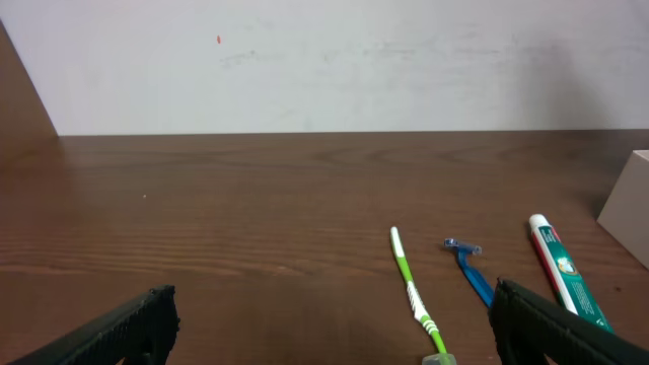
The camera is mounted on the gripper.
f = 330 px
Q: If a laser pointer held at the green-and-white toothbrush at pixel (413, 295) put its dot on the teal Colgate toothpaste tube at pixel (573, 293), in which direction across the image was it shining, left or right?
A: Right
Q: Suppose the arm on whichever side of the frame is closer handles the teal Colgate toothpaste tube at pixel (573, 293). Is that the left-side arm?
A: No
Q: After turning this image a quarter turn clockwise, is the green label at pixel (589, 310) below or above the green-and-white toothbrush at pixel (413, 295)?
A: Below
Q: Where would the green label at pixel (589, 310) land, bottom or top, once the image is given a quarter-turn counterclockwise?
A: Top
